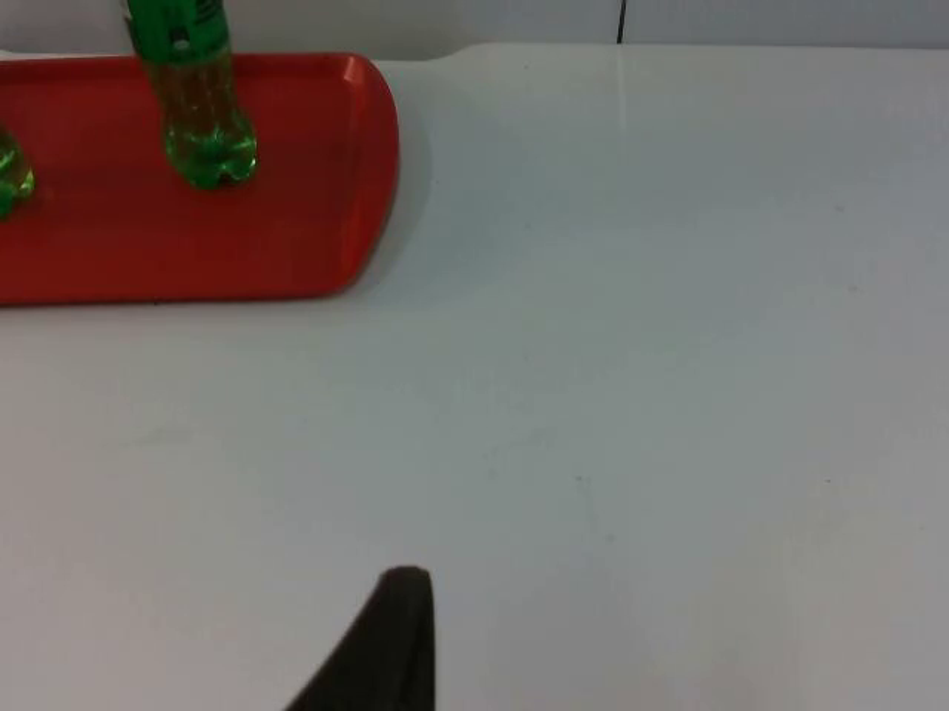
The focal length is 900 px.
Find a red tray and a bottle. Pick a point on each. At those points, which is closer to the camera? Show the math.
Red tray: pixel (113, 228), depth ~ 58.7 cm
Bottle: pixel (180, 36), depth ~ 52.6 cm
Depths: 52.6 < 58.7
Closer: bottle
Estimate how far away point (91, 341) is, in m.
0.53
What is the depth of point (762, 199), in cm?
60.7
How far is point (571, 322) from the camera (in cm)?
53.5
